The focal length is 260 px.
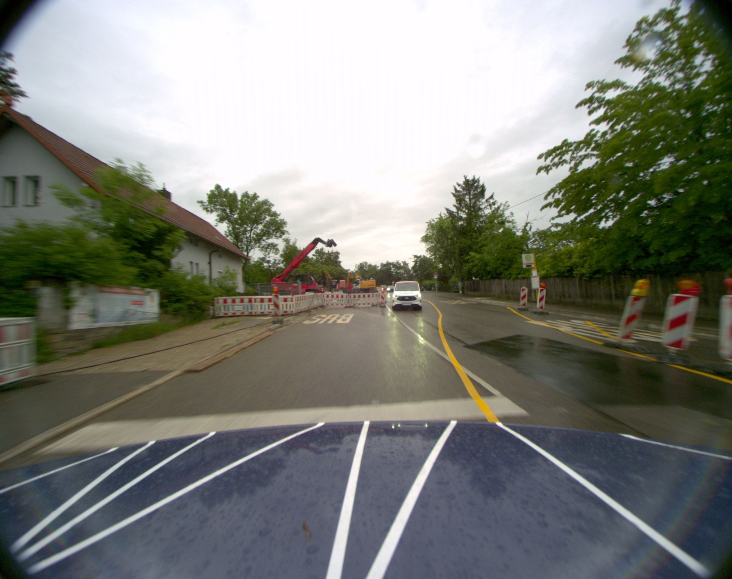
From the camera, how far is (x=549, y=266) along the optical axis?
1553cm

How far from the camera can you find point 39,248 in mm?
5776

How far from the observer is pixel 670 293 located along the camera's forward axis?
32.6 ft

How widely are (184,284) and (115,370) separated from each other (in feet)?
24.4

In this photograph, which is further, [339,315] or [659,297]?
[339,315]

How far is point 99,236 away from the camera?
26.0 feet

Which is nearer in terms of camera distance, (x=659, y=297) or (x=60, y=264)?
(x=60, y=264)

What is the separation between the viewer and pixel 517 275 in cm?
1987

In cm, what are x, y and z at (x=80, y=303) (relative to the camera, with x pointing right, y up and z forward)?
(-706, -27, 632)

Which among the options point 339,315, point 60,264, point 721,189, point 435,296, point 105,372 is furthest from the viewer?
point 435,296

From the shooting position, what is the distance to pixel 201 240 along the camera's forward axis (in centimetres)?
1544

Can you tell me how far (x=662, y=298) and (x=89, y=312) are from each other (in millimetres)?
19187

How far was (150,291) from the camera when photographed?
893cm

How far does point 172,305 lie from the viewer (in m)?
10.2

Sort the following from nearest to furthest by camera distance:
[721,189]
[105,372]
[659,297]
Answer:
[105,372], [721,189], [659,297]

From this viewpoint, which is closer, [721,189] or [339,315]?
[721,189]

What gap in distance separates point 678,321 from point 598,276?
9982 mm

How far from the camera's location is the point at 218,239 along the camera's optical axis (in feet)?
63.1

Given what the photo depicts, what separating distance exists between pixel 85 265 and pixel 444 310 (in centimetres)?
1616

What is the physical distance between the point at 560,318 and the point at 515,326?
3.48 m

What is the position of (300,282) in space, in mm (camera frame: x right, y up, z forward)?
(-5934, 906, 22942)

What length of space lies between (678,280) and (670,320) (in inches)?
297

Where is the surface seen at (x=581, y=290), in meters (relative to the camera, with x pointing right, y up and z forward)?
(11.75, 0.13, 14.08)
